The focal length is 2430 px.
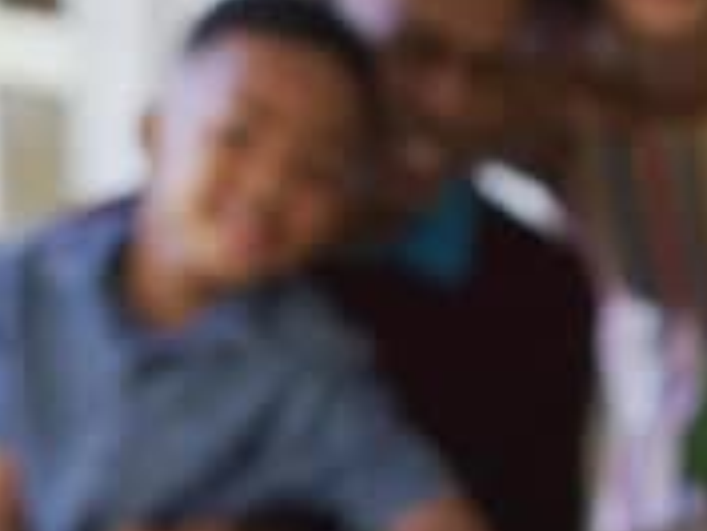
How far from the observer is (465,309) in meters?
2.09

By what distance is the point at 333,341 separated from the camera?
1869 mm

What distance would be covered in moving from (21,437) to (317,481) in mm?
233

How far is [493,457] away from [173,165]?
459mm

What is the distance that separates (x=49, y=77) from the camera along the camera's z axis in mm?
3149

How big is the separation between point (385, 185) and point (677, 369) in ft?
1.39

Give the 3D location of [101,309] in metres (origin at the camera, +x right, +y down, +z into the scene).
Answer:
(-0.19, 0.03, 1.86)

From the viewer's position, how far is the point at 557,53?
7.19 ft

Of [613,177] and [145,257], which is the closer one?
[145,257]

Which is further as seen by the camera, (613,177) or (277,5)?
(613,177)

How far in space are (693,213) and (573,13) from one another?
210 millimetres

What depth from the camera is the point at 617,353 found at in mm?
2681

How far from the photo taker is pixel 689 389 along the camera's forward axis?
230 centimetres

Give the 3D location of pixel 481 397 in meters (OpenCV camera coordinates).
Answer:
(0.11, 0.11, 2.12)

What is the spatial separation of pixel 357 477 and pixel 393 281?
279mm

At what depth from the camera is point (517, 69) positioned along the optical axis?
2.15 metres

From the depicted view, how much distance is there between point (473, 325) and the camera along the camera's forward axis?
2099mm

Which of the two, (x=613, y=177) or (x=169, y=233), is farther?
(x=613, y=177)

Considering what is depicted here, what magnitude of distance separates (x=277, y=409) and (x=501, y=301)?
0.35 meters

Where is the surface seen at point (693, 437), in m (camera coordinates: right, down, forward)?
(0.28, 0.14, 2.05)

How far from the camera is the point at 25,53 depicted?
3182 millimetres
